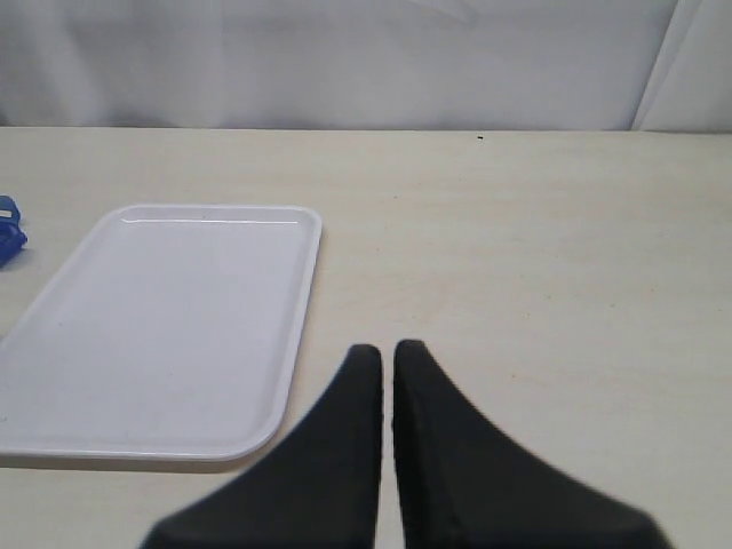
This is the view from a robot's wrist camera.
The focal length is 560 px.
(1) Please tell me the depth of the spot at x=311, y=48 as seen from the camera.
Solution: 0.637 meters.
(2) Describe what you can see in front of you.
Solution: A light wooden table stretches across the view, with a shallow white tray resting on its left side and a blue object partly visible at the left edge. Two dark gripper fingers reach in from the bottom of the picture. Behind the table is a pale, whitish backdrop.
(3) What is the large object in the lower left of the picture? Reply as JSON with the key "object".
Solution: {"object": "white tray"}
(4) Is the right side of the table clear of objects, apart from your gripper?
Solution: Yes, the right side of the table is clear.
